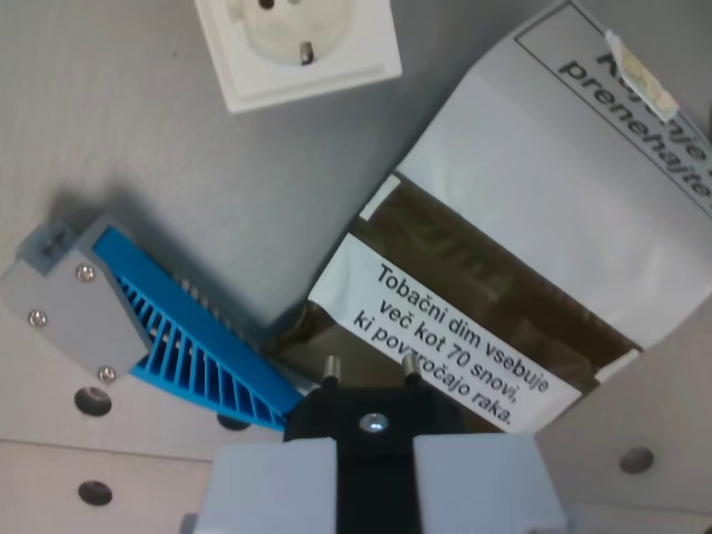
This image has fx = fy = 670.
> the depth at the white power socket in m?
0.23 meters.
